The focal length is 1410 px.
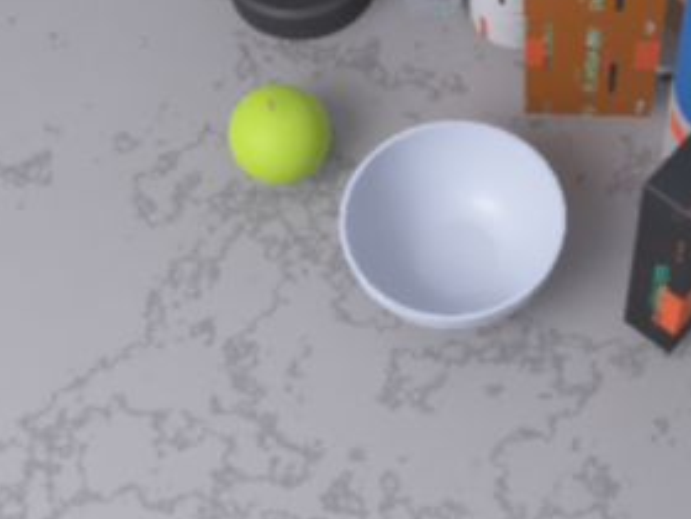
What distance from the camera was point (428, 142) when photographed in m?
0.934

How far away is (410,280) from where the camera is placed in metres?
0.937

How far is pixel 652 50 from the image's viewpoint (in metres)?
0.907

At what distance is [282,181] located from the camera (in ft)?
3.147

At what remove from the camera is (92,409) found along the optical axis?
0.929m

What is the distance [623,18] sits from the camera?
880mm

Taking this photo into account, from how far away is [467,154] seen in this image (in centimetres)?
94.1
